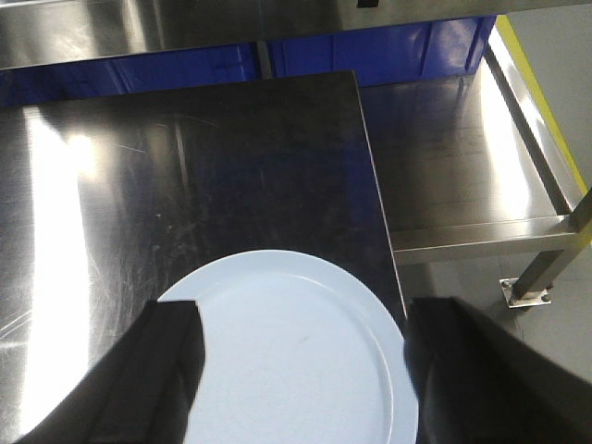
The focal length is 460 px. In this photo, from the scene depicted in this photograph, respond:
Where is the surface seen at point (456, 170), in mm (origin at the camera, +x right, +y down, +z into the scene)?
(310, -67, 884)

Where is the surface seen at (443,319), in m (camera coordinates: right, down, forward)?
(0.033, 0.025, 0.102)

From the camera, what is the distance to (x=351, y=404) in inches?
11.09

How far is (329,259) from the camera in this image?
0.34 meters

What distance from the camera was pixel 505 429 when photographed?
0.07 meters

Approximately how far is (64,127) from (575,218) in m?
0.76

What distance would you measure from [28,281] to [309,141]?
0.25m

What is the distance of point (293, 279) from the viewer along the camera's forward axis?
1.079 feet

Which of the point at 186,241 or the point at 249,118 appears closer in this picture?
the point at 186,241

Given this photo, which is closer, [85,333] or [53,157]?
[85,333]

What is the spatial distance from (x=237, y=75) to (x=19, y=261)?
0.61 metres

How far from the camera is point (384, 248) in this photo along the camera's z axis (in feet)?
1.13

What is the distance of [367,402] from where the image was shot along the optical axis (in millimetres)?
281

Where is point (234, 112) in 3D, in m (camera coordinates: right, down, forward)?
(-0.059, -0.090, 0.442)

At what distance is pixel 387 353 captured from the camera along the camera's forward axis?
0.29 meters

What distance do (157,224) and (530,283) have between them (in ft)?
2.77

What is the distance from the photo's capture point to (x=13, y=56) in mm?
420

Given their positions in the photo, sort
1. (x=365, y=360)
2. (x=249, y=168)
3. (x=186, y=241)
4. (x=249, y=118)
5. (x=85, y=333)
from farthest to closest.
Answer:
(x=249, y=118), (x=249, y=168), (x=186, y=241), (x=85, y=333), (x=365, y=360)

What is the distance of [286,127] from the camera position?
426 mm

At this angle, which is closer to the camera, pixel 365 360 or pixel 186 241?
pixel 365 360

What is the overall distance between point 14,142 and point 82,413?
437 mm

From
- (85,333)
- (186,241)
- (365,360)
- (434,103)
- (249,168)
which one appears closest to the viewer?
(365,360)

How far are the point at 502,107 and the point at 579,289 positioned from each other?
46.9 cm
